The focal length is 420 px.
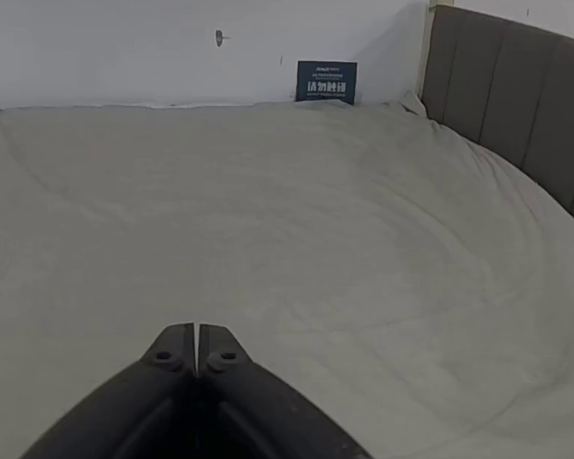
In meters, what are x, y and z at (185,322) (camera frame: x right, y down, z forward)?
(-0.108, 0.104, 0.449)

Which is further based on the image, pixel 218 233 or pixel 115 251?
pixel 218 233

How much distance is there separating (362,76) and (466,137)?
40.0 centimetres

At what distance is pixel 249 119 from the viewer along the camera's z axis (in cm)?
98.6

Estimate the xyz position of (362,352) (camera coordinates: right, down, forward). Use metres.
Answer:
(0.082, 0.132, 0.440)

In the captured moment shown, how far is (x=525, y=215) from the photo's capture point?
0.637 m

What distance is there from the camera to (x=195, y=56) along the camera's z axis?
1042 mm

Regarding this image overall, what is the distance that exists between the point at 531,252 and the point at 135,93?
1011 millimetres

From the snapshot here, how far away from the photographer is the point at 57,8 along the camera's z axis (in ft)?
2.897

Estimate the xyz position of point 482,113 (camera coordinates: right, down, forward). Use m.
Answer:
(0.435, -0.230, 0.846)

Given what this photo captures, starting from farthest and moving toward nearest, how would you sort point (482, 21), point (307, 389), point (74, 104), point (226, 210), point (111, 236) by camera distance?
1. point (74, 104)
2. point (482, 21)
3. point (226, 210)
4. point (111, 236)
5. point (307, 389)

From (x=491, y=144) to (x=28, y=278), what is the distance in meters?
0.864

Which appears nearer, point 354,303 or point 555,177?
point 354,303

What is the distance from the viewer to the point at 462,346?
44.7cm

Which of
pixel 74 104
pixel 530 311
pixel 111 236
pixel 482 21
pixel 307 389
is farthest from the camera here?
pixel 74 104

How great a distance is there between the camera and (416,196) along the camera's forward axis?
2.298 feet

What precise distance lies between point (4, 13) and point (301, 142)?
2.897ft

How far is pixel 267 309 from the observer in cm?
47.8

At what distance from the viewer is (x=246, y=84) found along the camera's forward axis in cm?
111.4

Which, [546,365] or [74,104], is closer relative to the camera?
[546,365]

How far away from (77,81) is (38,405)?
0.960 metres

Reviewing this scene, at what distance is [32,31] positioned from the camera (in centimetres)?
90.0

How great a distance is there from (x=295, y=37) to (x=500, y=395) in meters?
0.984
